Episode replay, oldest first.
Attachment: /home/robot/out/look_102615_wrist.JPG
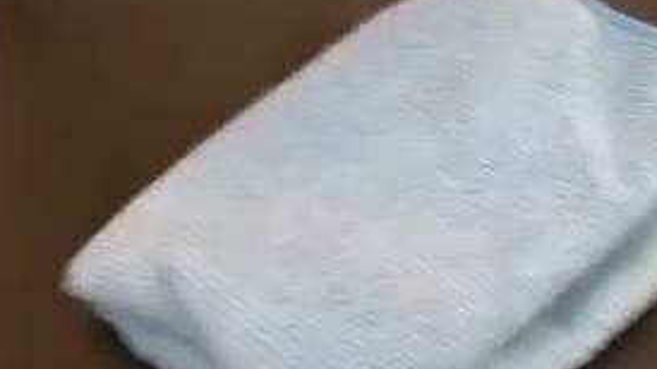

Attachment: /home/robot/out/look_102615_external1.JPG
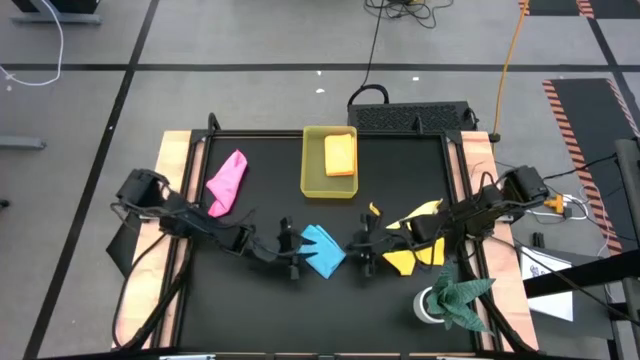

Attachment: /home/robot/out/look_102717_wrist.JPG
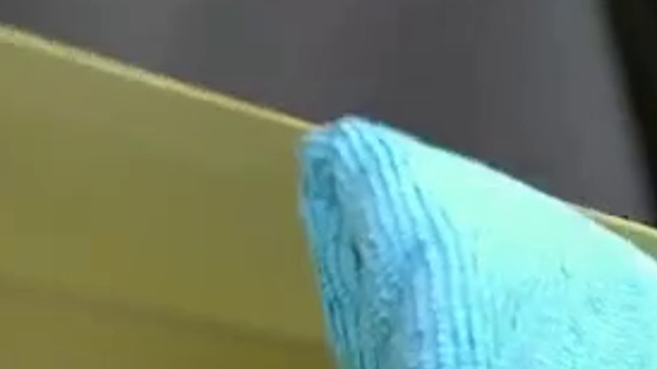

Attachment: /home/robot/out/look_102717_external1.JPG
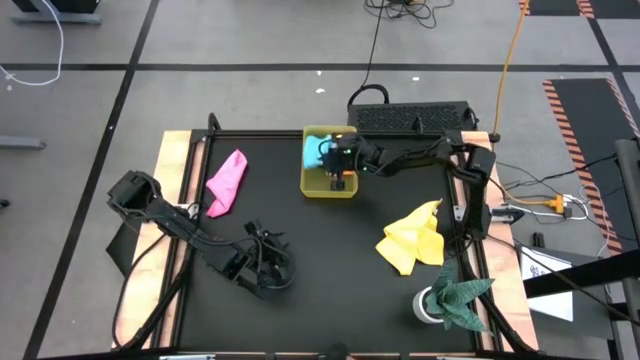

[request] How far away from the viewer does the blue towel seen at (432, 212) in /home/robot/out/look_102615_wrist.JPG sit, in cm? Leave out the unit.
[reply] 18.0
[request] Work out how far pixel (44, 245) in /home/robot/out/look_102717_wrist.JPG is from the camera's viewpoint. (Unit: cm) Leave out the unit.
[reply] 15.9
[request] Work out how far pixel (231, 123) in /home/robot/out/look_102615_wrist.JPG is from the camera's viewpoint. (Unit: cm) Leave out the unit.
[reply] 20.1
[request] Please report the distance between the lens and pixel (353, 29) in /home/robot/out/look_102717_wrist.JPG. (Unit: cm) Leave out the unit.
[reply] 27.2
